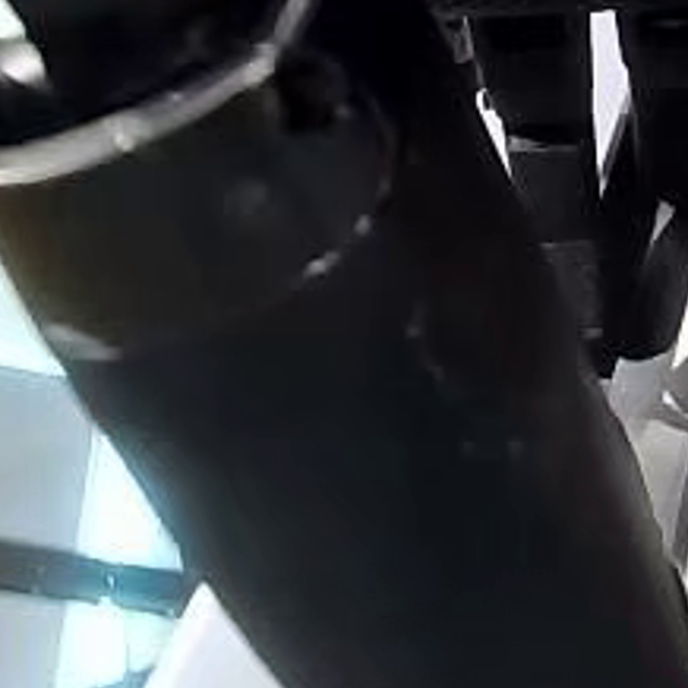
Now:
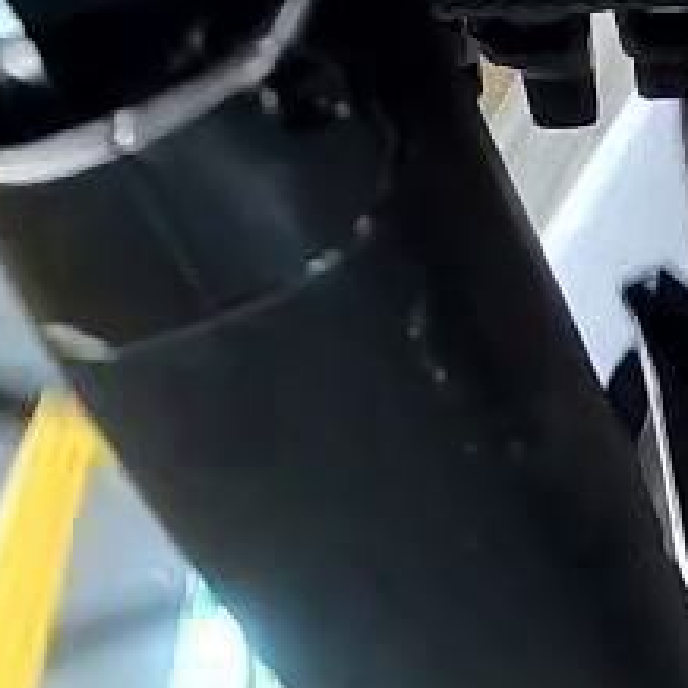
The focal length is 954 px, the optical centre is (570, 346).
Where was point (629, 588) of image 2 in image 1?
on the gripper
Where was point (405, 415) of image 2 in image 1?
on the gripper
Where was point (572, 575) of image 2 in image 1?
on the gripper
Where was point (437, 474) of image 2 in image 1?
on the gripper
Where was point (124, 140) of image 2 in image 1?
on the gripper
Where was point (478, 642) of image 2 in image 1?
on the gripper
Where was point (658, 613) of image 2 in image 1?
on the gripper
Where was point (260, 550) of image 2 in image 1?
on the gripper
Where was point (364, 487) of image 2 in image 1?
on the gripper
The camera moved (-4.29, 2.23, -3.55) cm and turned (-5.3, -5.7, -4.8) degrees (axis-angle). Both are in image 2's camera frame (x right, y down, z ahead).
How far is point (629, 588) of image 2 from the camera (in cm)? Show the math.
Match in image 1: it moves with the camera, so can't triangulate
Depth by eye ≈ 7.3 cm
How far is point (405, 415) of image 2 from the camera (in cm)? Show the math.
Match in image 1: it moves with the camera, so can't triangulate
Depth by eye ≈ 5.9 cm
